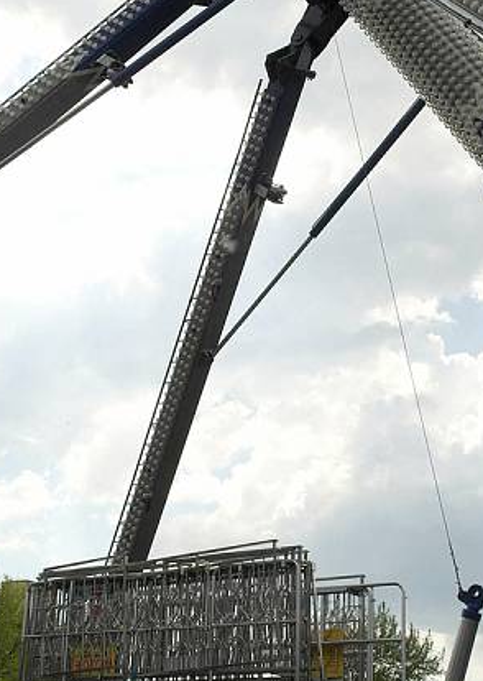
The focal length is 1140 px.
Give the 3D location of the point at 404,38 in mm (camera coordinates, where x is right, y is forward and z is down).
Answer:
(2294, 16046, -4245)

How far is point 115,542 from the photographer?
78.5ft

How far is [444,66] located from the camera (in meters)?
15.3

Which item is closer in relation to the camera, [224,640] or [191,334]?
[224,640]

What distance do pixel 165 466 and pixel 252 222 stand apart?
18.2 feet

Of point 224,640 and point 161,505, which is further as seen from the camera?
point 161,505

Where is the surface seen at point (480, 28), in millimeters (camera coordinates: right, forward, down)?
(2886, 13844, -3770)

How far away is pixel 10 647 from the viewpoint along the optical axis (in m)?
50.6

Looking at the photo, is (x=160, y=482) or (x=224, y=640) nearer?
(x=224, y=640)

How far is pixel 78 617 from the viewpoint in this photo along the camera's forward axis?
18377mm

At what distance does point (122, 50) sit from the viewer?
2175 cm

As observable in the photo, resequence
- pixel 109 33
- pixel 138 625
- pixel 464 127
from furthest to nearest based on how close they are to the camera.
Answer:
pixel 109 33
pixel 138 625
pixel 464 127

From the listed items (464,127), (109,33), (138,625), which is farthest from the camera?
(109,33)

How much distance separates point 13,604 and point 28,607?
34.9m

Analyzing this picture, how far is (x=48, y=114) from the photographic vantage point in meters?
21.9

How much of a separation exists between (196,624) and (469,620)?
12.9 feet

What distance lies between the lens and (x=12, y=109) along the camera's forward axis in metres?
21.7

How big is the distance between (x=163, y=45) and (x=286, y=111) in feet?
13.1

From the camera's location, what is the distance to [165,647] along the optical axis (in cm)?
1711

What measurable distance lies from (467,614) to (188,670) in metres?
4.08

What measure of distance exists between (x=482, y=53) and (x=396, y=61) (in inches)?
57.4

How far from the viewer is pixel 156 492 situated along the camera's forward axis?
78.8 feet

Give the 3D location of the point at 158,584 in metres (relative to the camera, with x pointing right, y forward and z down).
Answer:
(-1.28, 17.58, 3.75)
